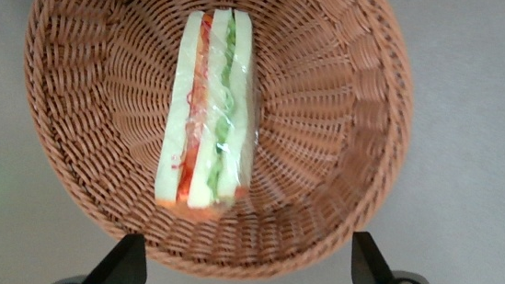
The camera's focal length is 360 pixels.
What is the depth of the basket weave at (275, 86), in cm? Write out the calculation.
Actual size ≈ 28.7 cm
Edges: (27, 86), (410, 86)
Size in pixels = 410 - 27 = 383 px
Depth = focal length × actual size / size in pixels = 360 × 28.7 / 383 = 27.0 cm
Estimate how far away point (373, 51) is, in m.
0.24
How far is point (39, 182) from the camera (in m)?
0.37
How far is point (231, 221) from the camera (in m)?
0.33
